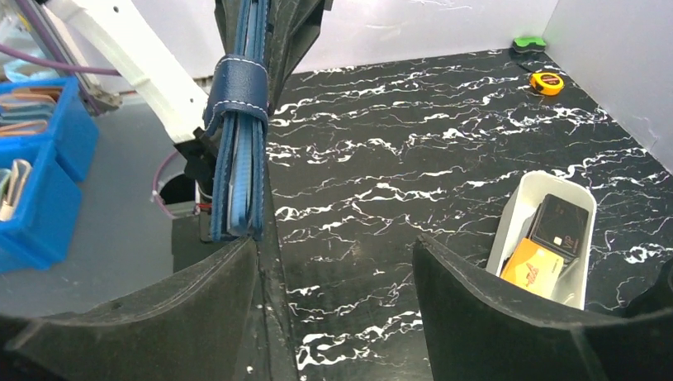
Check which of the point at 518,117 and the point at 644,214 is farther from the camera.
the point at 518,117

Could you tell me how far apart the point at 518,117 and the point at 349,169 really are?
approx. 377 mm

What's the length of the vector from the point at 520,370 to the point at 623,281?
approx. 593 mm

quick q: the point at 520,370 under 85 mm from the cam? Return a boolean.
true

